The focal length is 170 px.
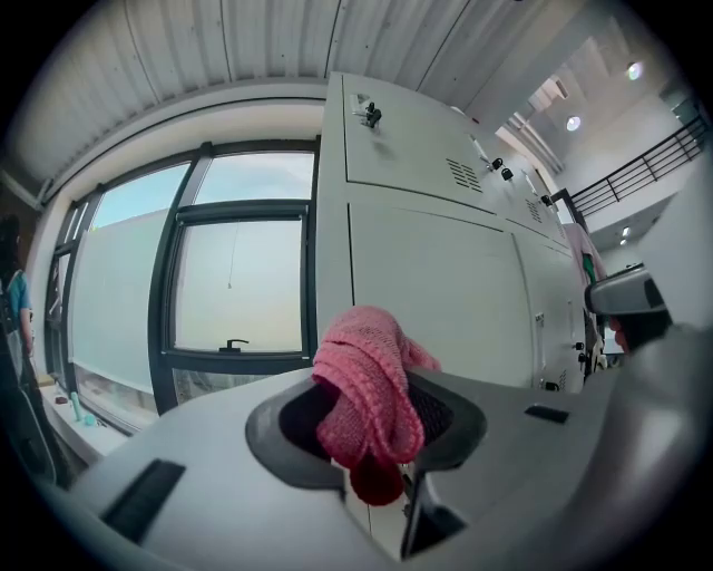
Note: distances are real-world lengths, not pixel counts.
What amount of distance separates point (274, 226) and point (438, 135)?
85.0 centimetres

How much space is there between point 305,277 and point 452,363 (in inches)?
29.17

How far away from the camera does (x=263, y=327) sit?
0.736 m

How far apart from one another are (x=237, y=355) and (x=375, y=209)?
894 mm

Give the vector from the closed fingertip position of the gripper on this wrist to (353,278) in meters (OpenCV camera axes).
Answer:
(-0.012, -0.058, 0.036)

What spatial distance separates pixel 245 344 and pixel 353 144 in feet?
2.917

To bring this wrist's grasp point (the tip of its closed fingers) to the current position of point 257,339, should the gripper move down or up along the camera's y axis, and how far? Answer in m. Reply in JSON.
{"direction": "down", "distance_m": 0.218}

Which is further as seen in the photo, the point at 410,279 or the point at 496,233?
the point at 496,233

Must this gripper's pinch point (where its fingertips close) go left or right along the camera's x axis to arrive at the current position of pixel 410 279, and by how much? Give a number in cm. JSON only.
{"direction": "right", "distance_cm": 4.2}

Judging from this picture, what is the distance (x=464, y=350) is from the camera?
0.158 meters

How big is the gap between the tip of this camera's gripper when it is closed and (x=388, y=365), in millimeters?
43

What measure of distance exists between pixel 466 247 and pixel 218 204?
1.199 m

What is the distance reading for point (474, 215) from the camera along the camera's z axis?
211 millimetres

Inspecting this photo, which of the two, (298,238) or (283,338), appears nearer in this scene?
(283,338)

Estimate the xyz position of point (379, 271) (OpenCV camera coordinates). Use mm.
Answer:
(19, -11, 153)

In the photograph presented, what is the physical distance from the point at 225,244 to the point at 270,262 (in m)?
0.284

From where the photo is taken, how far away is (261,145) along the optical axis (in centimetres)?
96.2

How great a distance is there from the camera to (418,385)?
69 mm

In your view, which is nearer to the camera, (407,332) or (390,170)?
(407,332)

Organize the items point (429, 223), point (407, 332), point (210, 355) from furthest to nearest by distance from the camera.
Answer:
point (210, 355) > point (429, 223) > point (407, 332)

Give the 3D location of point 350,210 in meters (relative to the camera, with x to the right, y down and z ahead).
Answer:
(-0.009, -0.074, 0.160)

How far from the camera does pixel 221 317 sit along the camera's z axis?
2.260 ft

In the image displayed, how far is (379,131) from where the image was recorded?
20.7 centimetres

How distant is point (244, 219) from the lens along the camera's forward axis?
2.625 feet

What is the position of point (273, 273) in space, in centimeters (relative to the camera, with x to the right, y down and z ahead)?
(-42.9, -4.9, 78.9)

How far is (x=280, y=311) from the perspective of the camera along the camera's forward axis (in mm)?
767

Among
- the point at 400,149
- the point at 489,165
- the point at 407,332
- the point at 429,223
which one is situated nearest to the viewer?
the point at 407,332
